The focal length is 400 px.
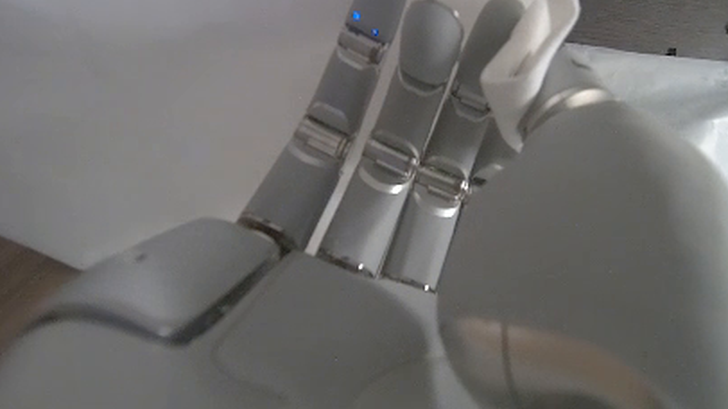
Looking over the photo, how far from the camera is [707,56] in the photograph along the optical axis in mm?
1452

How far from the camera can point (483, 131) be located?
0.357ft

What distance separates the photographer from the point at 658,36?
4.952 feet

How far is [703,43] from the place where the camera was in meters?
1.44

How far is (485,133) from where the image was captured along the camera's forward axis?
0.356ft
